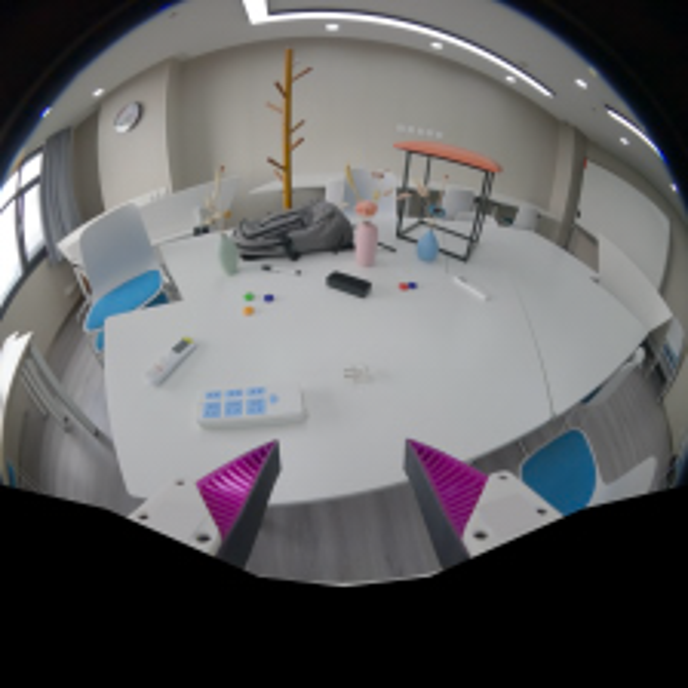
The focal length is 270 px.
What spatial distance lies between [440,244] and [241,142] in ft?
7.834

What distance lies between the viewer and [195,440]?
43.6 cm

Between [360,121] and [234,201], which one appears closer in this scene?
[360,121]

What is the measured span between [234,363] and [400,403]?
0.379m

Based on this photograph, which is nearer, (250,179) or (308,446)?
(308,446)

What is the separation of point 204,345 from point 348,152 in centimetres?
273.5

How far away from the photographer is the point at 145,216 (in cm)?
127.8

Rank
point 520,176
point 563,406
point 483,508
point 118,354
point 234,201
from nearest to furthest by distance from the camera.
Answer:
1. point 483,508
2. point 563,406
3. point 118,354
4. point 234,201
5. point 520,176

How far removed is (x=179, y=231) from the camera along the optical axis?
4.910ft

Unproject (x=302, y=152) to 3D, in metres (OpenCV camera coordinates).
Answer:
(-0.442, -2.016, 2.283)

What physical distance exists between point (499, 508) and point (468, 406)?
0.503 m

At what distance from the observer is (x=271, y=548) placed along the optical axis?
2.897ft

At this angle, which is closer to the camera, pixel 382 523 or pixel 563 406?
pixel 563 406

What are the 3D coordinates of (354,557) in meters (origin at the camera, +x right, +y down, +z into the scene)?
(0.045, 0.928, 0.878)

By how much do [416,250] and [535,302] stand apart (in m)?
0.536

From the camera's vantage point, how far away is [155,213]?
1.306 metres

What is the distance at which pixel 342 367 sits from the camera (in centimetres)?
59.3

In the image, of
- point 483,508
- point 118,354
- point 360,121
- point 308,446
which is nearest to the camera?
point 483,508

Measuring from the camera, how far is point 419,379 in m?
0.575

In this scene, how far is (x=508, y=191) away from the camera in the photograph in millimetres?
2841

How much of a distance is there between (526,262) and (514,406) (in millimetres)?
1041

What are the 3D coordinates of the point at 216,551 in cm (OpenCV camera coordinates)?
(-4.0, 6.5, 5.6)

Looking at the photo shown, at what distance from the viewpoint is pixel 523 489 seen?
7.7 cm
